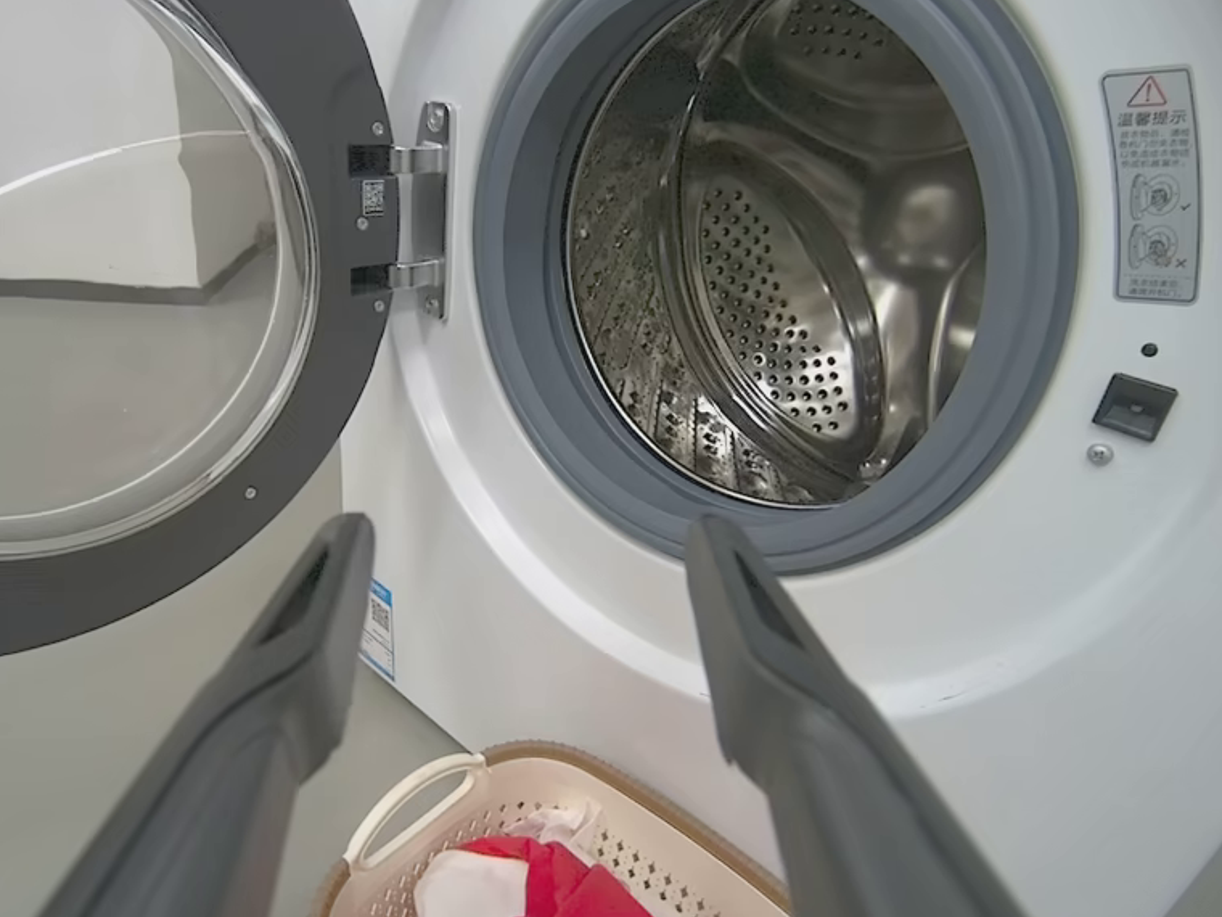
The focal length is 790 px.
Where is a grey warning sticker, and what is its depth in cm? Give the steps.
Pixel: (1152, 115)
Edges: (1148, 70), (1162, 301)
Apparent size = sqrt((1162 - 1148)^2 + (301 - 70)^2) = 231 px
Real size ≈ 8.3 cm
Distance = focal length * real size / apparent size = 790 * 8.3 / 231 = 28.4 cm
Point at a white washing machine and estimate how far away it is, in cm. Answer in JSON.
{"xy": [880, 195], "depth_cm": 66.7}
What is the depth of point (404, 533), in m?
0.671
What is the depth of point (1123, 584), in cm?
31.5
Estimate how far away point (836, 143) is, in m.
0.680
